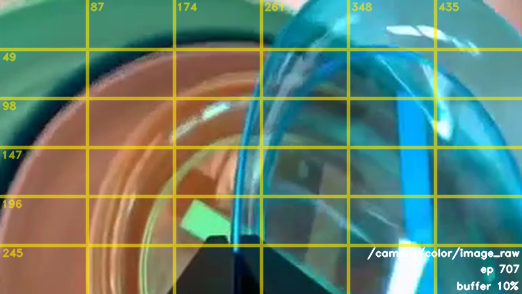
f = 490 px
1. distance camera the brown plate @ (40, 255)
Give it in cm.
~11.6 cm
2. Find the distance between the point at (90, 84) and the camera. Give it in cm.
~14.5 cm
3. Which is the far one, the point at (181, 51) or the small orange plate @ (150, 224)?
the point at (181, 51)
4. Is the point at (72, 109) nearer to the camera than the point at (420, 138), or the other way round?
the point at (72, 109)
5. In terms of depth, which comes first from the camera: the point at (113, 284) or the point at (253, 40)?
the point at (113, 284)
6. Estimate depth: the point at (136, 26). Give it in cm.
~16.6 cm
